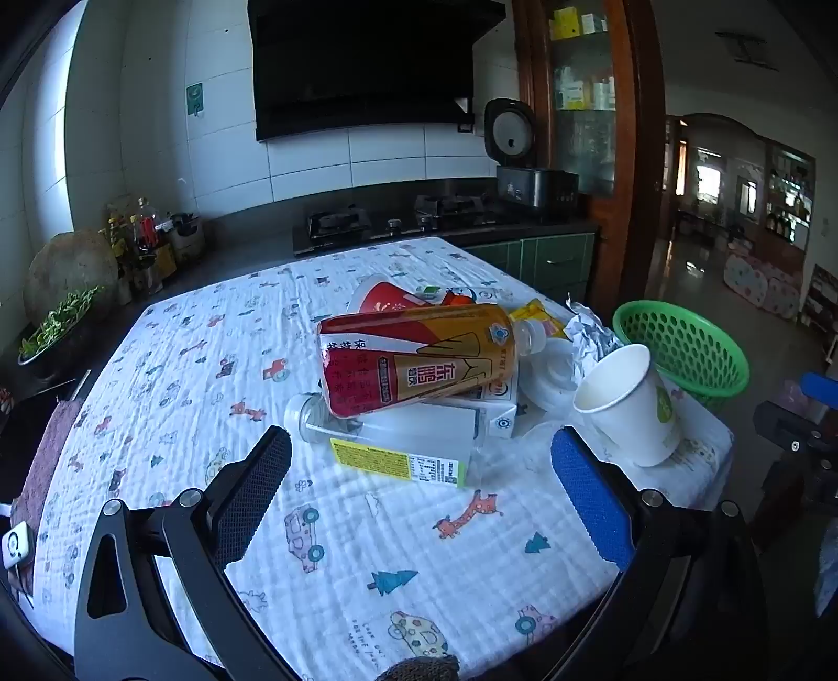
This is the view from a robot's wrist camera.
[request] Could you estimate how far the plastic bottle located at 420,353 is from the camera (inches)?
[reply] Around 8.3 inches.
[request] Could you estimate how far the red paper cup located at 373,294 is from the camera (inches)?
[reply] Around 13.2 inches.
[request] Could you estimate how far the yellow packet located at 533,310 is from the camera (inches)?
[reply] Around 14.6 inches.
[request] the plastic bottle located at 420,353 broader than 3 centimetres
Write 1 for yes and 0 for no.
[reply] 1
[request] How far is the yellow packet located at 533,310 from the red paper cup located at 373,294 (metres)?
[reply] The distance is about 0.188 metres.
